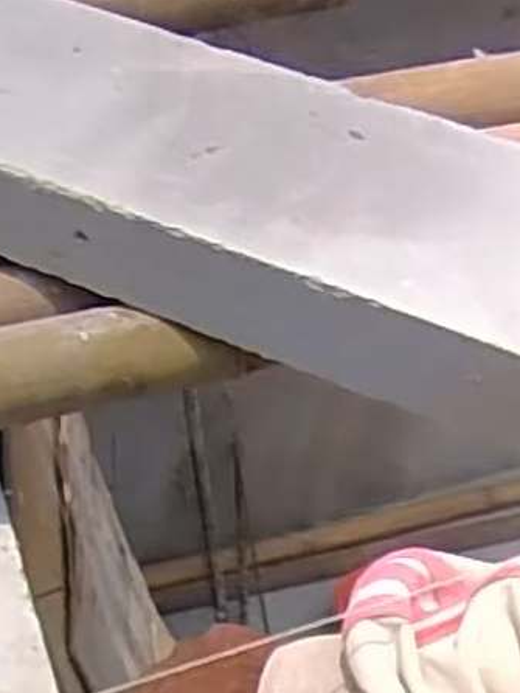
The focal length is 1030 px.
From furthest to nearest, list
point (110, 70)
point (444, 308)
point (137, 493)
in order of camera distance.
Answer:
point (137, 493)
point (110, 70)
point (444, 308)

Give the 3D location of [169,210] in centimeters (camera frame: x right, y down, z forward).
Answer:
(-5.5, -8.0, 63.4)

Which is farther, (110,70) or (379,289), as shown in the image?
(110,70)

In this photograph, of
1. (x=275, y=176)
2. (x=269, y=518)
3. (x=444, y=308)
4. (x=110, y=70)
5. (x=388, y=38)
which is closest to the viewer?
(x=444, y=308)

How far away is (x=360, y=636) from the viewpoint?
0.39m

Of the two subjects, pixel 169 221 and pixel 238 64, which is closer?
pixel 169 221

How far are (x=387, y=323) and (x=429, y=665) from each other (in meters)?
0.26

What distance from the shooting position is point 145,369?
674mm

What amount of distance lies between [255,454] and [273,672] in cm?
207.8

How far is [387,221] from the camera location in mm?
653

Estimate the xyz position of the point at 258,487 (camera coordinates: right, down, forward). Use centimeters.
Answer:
(-0.3, 34.3, 251.5)

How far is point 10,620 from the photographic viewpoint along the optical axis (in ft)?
2.15

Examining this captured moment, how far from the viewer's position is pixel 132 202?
636 millimetres

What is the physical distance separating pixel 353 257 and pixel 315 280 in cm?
3.0

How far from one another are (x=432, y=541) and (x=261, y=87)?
2.25 metres

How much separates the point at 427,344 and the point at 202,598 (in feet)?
6.53

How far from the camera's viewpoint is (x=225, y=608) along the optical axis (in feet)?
8.07

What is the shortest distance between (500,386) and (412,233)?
0.11 m

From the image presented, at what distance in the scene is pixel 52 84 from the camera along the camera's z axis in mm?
711

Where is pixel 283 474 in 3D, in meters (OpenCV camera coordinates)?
(0.058, 0.316, 2.551)

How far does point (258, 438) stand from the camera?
2484mm

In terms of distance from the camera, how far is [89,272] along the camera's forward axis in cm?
68.3

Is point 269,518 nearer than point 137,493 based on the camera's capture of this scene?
No
